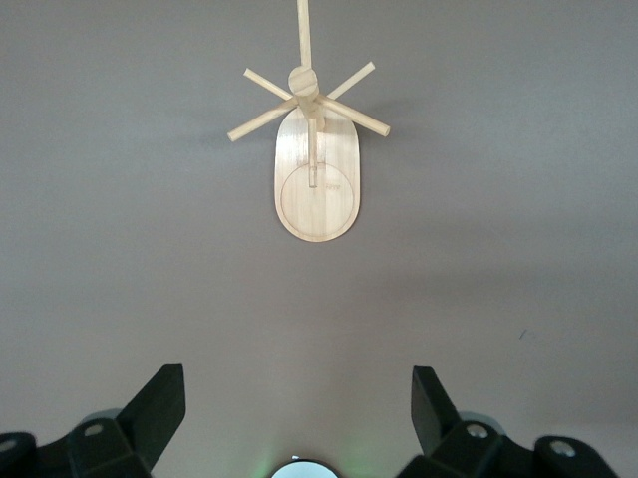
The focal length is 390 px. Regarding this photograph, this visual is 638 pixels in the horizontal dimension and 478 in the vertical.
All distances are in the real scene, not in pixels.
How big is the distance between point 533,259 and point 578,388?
0.838 ft

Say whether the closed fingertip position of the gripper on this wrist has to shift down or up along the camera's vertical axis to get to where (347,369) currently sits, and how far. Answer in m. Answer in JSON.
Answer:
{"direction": "down", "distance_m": 0.164}

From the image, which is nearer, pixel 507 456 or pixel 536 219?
pixel 507 456

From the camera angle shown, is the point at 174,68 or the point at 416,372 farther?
the point at 174,68

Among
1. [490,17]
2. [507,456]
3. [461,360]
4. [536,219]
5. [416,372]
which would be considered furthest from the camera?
[461,360]

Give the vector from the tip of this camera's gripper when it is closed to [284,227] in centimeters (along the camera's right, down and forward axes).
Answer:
(-5.2, -8.9, 48.2)

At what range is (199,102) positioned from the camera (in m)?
0.616

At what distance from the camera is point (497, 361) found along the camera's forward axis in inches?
26.61

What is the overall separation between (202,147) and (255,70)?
0.149 m

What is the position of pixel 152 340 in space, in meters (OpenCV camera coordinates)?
(-0.306, 0.174, 0.691)

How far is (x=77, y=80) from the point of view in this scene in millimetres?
615

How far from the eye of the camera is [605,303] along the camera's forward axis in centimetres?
65.1

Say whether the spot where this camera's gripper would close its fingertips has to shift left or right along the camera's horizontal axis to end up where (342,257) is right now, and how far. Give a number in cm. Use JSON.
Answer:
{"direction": "right", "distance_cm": 4.4}

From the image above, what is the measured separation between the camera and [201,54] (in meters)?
0.603

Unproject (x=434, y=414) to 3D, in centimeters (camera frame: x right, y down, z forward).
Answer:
(3.5, 5.3, 11.9)

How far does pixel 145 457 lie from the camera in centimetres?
12.3

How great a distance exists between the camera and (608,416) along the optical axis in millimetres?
687

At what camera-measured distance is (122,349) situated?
0.695 metres

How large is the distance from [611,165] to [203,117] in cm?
65.9

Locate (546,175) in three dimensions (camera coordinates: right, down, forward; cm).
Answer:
(36.2, -10.9, 61.9)

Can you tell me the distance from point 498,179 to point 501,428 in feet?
1.476

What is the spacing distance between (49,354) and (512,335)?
32.76 inches

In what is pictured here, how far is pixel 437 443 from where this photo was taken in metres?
0.117

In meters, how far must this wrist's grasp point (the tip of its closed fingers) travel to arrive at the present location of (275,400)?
0.590

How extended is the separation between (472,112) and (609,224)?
0.295 m

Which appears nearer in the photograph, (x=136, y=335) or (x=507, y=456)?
(x=507, y=456)

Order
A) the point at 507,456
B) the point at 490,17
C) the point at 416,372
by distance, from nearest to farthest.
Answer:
the point at 507,456 < the point at 416,372 < the point at 490,17
